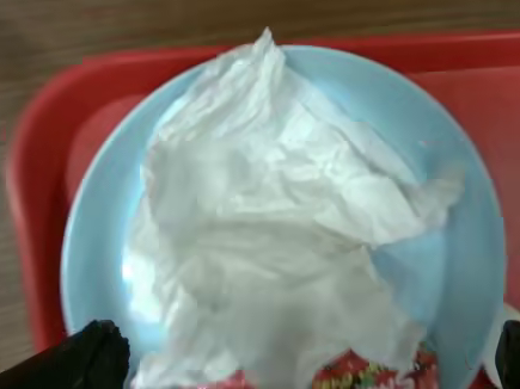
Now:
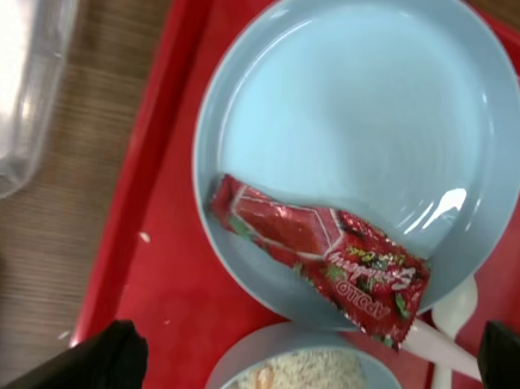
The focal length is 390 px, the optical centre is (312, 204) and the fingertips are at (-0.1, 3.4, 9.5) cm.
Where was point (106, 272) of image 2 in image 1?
out of view
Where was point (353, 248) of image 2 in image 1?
[322, 383]
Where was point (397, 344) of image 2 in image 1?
out of view
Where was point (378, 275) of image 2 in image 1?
out of view
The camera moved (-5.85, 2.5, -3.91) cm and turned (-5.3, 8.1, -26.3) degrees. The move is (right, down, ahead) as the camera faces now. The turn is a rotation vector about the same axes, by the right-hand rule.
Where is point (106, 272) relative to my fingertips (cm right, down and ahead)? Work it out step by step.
Match in image 1: out of view, so can't triangulate
Estimated depth ~ 18.6 cm
Right of the camera = (x - centre x) * depth / focal length = (106 - 312) * 18.6 / 390 = -9.8 cm
Down from the camera = (y - centre y) * depth / focal length = (272 - 204) * 18.6 / 390 = 3.2 cm
Offset = (right, down, depth) - fingertips = (-9.8, 3.2, 18.6) - (-0.1, 3.4, 9.5) = (-9.7, -0.2, 9.1) cm
Would closing now pinch that exact spot? no
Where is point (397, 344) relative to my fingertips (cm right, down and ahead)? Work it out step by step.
Match in image 1: out of view, so can't triangulate
Estimated depth ~ 21.0 cm
Right of the camera = (x - centre x) * depth / focal length = (397 - 312) * 21.0 / 390 = 4.6 cm
Down from the camera = (y - centre y) * depth / focal length = (344 - 204) * 21.0 / 390 = 7.5 cm
Offset = (right, down, depth) - fingertips = (4.6, 7.5, 21.0) - (-0.1, 3.4, 9.5) = (4.7, 4.1, 11.5) cm
Would closing now pinch that exact spot? no
